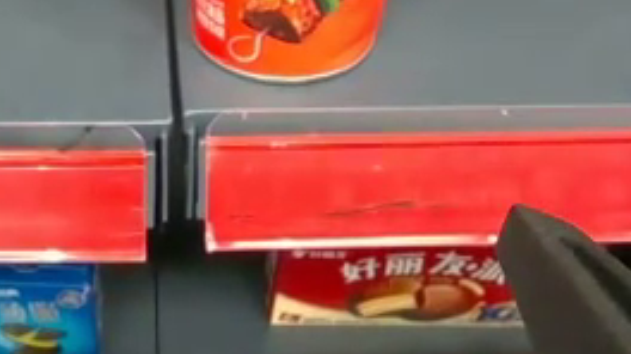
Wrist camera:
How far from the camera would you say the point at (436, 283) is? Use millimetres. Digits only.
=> 686
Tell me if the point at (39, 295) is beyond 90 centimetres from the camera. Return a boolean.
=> False
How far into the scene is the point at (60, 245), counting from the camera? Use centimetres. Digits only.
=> 26.2
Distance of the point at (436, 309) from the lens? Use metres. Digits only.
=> 0.709
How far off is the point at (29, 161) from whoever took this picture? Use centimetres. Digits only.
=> 24.8
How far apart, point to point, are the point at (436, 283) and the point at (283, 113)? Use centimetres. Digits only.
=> 44.4
